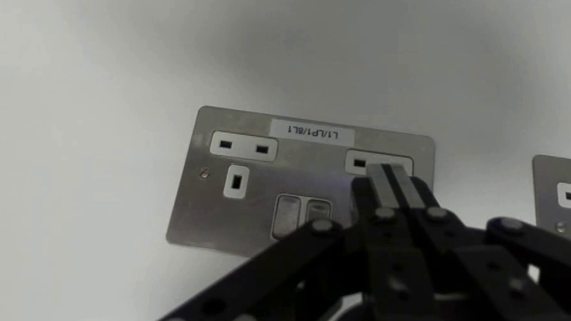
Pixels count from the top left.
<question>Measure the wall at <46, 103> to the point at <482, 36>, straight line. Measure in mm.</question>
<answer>287 mm</answer>
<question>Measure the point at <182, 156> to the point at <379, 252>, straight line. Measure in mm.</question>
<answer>183 mm</answer>
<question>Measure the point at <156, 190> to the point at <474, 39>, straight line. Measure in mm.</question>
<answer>227 mm</answer>
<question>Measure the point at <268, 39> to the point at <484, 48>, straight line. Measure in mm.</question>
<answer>145 mm</answer>
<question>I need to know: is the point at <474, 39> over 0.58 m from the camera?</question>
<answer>no</answer>
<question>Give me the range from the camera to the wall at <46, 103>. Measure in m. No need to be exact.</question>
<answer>0.28 m</answer>
